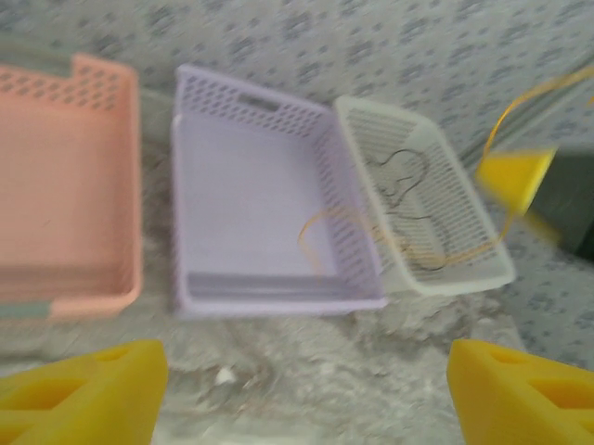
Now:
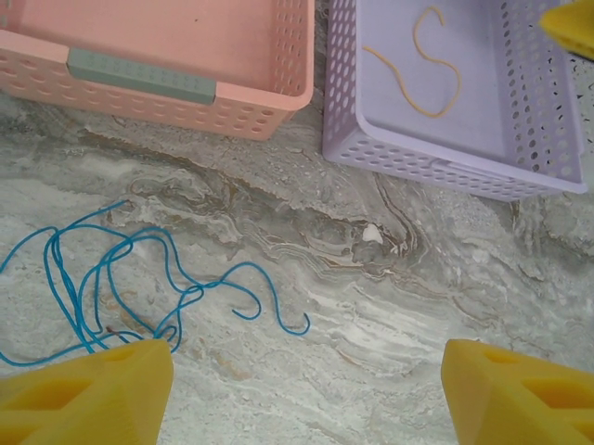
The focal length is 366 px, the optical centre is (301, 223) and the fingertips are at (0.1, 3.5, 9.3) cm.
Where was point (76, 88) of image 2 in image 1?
out of view
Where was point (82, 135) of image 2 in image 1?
out of view
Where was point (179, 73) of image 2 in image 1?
[15, 304]
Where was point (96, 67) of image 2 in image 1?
out of view
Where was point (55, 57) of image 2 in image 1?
out of view
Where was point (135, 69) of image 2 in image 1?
out of view
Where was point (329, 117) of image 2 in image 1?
[172, 284]
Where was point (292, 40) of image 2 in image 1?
[126, 244]
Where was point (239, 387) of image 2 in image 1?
out of view
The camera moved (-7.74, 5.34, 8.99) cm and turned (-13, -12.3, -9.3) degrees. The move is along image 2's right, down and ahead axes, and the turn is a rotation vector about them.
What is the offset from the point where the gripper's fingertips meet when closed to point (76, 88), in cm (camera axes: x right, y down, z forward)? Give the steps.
In image 1: out of view, so can't triangulate
Estimated depth: about 23.3 cm
Right of the camera: about -14.6 cm
Down from the camera: about -8.7 cm
Offset = (right, down, depth) - fingertips = (-14.6, -8.7, 23.3) - (0.1, 3.5, 9.3) = (-14.7, -12.2, 14.0) cm
Is that point where the fingertips would close? no
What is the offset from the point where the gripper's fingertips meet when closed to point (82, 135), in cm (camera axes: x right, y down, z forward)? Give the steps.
In image 1: out of view, so can't triangulate
Estimated depth: about 26.6 cm
Right of the camera: about -16.2 cm
Down from the camera: about -6.4 cm
Offset = (right, down, depth) - fingertips = (-16.2, -6.4, 26.6) - (0.1, 3.5, 9.3) = (-16.3, -9.9, 17.3) cm
Is that point where the fingertips would close? no
